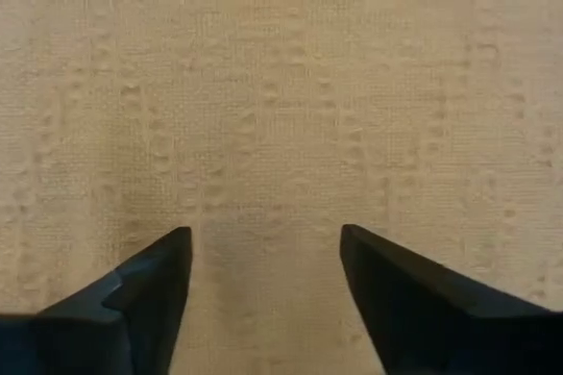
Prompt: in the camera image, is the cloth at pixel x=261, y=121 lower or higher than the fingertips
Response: In the camera image, the cloth at pixel x=261, y=121 appears higher than the fingertips.

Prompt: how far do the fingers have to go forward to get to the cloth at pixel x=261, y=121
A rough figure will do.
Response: About 1 inch along the axis.

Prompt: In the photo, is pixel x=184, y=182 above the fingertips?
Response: Yes.

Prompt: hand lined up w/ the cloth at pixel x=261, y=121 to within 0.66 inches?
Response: no

